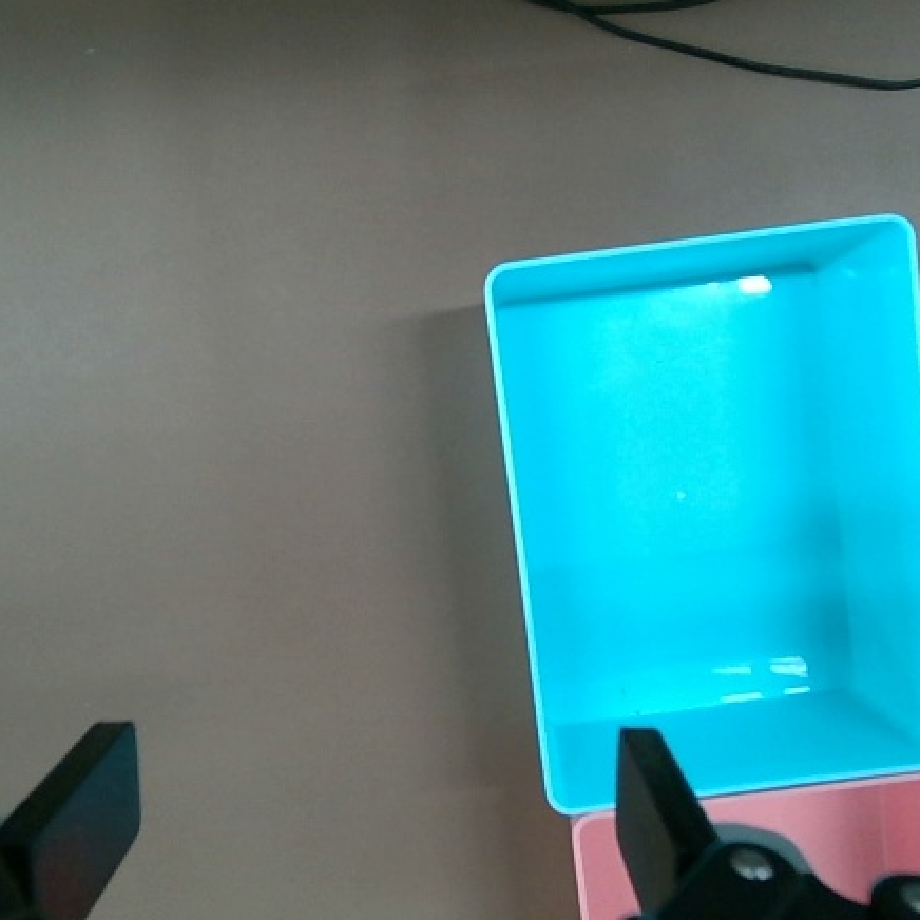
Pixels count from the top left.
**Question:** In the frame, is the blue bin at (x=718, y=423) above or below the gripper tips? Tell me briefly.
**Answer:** In the frame, the blue bin at (x=718, y=423) is above the gripper tips.

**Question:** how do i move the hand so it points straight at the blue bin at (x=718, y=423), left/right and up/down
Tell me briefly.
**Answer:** The move is 20.4 cm right and 3.1 cm up.

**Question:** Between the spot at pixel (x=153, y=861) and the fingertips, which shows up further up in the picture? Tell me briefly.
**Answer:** In the picture, the fingertips appear further up.

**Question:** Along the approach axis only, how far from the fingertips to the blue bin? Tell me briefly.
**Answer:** 39.6 cm in the pointing direction.

